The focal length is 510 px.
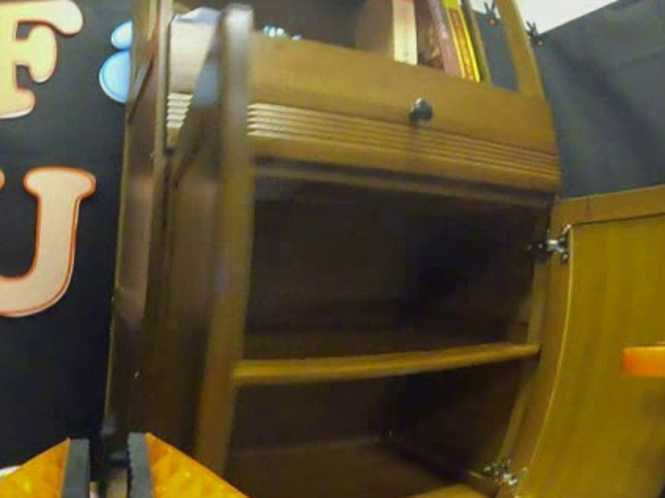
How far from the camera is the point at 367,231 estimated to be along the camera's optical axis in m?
0.90

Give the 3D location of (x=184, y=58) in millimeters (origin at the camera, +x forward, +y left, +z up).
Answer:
(444, 132, 211)

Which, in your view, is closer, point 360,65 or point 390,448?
point 360,65

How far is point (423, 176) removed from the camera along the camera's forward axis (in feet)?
1.86

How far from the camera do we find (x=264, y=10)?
902 mm

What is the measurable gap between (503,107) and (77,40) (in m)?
0.78

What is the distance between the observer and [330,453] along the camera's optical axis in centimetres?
89.7

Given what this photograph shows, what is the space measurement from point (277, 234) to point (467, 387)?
442 mm

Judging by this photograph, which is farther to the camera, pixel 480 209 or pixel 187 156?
pixel 480 209

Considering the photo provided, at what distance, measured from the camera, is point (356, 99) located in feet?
1.74

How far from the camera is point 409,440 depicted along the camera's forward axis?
93.4cm

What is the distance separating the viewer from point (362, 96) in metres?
0.54

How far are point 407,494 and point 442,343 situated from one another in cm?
28.0

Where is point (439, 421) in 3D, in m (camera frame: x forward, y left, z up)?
(0.870, -0.225, -0.345)

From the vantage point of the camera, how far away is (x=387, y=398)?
992 millimetres

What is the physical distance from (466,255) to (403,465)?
0.42 metres

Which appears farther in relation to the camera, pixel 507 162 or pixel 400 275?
pixel 400 275
